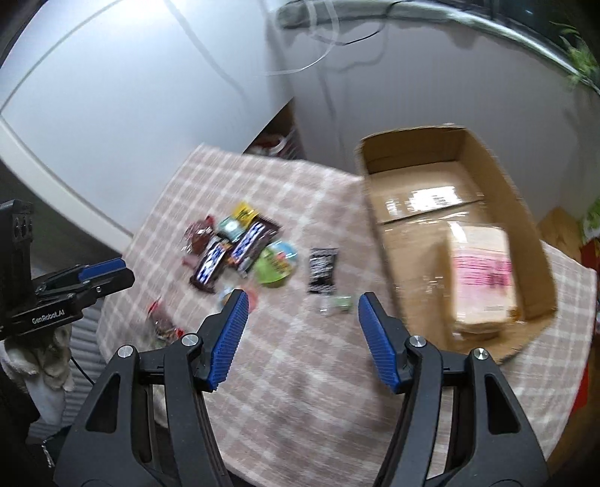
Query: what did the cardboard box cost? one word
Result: Unknown
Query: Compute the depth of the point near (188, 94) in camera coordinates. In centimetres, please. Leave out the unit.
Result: 36.7
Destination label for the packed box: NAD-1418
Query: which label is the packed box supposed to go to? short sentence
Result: The packed box should go to NAD-1418.
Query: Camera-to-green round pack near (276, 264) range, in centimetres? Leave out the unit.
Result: 25.0
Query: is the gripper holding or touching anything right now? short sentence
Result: No, there's nothing between the blue-padded fingers.
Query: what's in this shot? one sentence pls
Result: A robot gripper is over a table with a checkered cloth, with several small wrapped snacks on the left and an open cardboard box holding a wrapped pack on the right.
